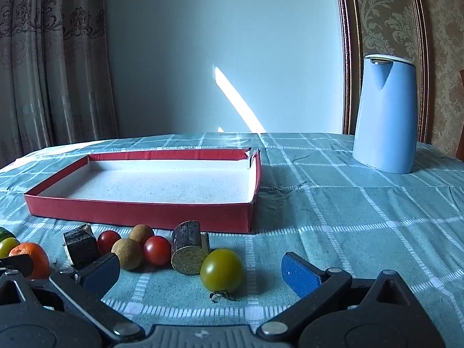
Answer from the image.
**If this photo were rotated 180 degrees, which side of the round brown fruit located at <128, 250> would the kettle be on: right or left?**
left

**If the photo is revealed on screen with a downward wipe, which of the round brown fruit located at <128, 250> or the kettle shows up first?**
the kettle

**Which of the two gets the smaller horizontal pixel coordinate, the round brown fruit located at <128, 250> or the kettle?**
the round brown fruit

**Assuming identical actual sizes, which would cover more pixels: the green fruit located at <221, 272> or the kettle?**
the green fruit

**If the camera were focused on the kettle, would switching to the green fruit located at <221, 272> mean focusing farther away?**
no

